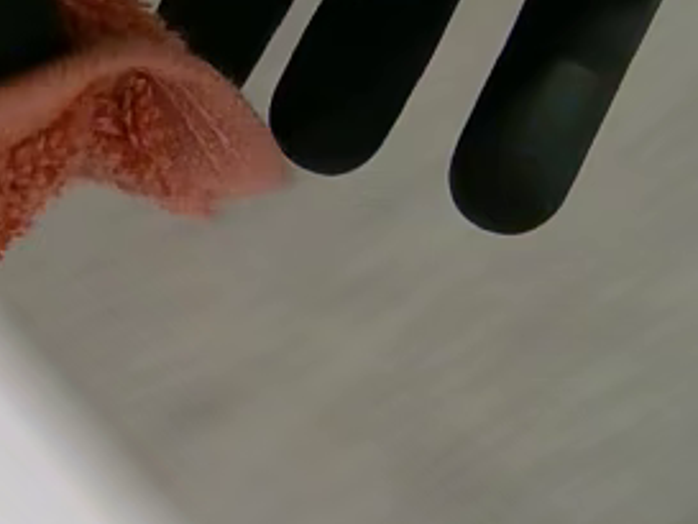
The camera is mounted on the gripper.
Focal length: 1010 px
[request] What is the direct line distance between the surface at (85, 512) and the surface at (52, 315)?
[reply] Approx. 12.2 centimetres.
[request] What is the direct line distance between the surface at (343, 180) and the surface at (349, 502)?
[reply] Approx. 18.7 centimetres.
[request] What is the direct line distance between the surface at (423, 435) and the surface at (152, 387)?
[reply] Approx. 16.3 centimetres.
